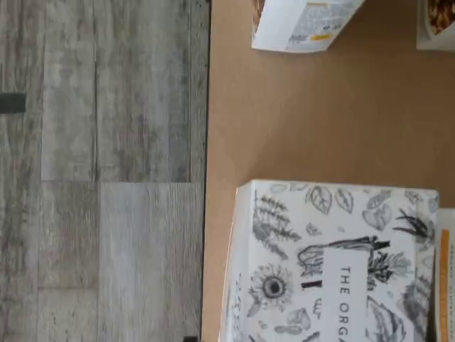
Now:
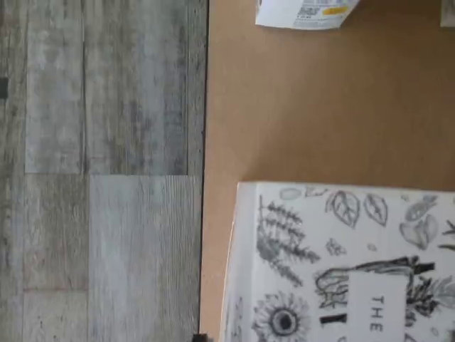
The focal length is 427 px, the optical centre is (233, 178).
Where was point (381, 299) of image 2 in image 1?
[348, 269]
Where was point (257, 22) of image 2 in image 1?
[252, 46]
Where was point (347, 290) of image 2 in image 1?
[322, 262]
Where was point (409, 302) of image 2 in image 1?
[370, 271]
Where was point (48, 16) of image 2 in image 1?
[63, 39]
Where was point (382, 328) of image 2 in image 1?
[349, 291]
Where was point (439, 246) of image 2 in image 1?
[393, 228]
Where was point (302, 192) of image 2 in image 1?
[287, 187]
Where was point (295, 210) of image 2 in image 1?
[282, 201]
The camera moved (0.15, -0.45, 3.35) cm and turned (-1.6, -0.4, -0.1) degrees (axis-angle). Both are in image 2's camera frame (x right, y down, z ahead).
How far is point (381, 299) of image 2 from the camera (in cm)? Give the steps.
In image 1: (348, 269)
Lens distortion: small
Corrected for the turn = (348, 269) rotated by (1.6, 0.4, 0.1) degrees = (350, 257)
Shift in y = 257 - 299 = -42 px
Pixels from centre = 257 - 178 = 79 px
Depth = (focal length * move down - pixels from centre * move ahead) / shift = (427 * (-0.45) - 79 * 3.35) / (-42) = (-192.15 - 264.65) / (-42) = -456.8 / (-42) = 10.9 cm
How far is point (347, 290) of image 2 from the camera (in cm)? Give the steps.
In image 1: (322, 262)
Lens distortion: small
Corrected for the turn = (322, 262) rotated by (1.6, 0.4, 0.1) degrees = (325, 250)
Shift in y = 250 - 290 = -40 px
Pixels from centre = 250 - 178 = 72 px
Depth = (focal length * move down - pixels from centre * move ahead) / shift = (427 * (-0.45) - 72 * 3.35) / (-40) = (-192.15 - 241.2) / (-40) = -433.35 / (-40) = 10.8 cm
